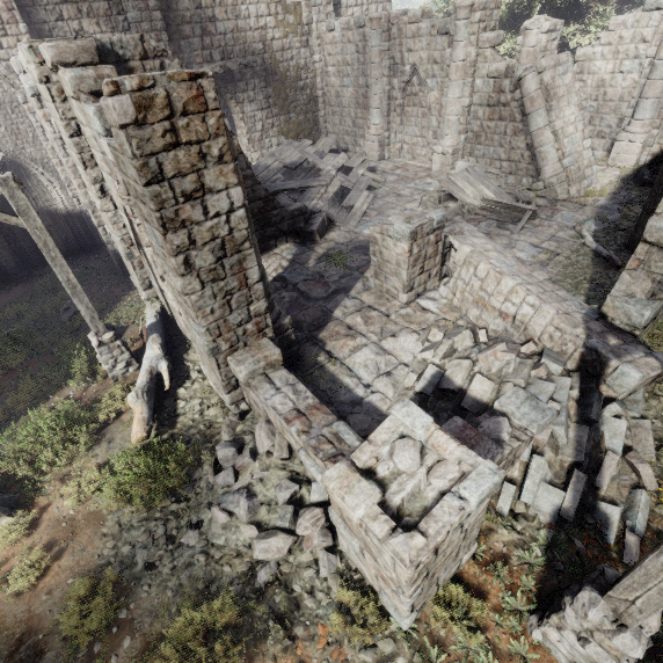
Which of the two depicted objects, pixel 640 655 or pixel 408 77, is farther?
pixel 408 77

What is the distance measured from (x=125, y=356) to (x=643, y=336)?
460 inches

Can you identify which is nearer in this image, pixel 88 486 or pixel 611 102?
pixel 88 486

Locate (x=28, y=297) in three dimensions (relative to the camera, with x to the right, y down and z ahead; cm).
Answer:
(-1196, -134, 1450)

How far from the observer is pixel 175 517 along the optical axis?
19.6 ft

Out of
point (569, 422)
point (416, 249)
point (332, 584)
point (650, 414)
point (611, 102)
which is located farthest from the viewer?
point (611, 102)

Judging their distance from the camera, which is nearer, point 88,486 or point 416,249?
point 88,486

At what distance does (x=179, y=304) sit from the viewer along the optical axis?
6838 millimetres

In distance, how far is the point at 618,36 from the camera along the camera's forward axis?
1502 centimetres

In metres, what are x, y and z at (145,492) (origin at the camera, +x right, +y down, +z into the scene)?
(-3.24, 2.79, 6.35)

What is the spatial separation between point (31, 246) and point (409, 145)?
733 inches

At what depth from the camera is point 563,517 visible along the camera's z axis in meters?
5.16

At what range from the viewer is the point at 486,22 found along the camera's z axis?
14130 millimetres

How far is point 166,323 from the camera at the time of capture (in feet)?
36.5

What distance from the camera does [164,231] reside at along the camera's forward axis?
520cm

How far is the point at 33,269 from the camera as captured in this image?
16725 millimetres

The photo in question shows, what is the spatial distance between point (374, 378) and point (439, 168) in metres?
13.4

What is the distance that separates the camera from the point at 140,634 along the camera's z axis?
474 cm

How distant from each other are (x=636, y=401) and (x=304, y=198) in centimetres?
1186

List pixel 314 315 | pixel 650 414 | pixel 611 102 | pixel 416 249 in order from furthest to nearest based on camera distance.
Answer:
1. pixel 611 102
2. pixel 314 315
3. pixel 416 249
4. pixel 650 414

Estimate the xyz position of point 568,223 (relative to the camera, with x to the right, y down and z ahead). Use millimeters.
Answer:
(7805, -3564, 12401)

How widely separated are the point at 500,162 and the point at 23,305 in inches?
767

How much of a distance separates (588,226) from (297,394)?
11.4 meters
